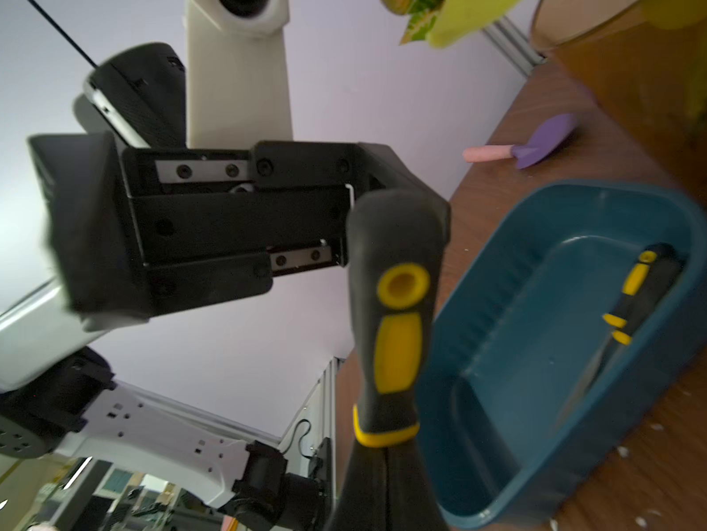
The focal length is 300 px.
The camera's distance to the spot at (697,501) comes out to 6 in.
Measured from the camera, the spot at (558,124) is 14 in away.
Looking through the camera, the spot at (71,400) is about 13 in away.
Of the spot at (317,209) and the spot at (520,235), the lower depth value goes to the spot at (317,209).
Of the spot at (82,361) and the spot at (494,469), the lower depth value goes to the spot at (494,469).
The direct distance between the spot at (697,501) and the spot at (71,400) works out to 20 in.
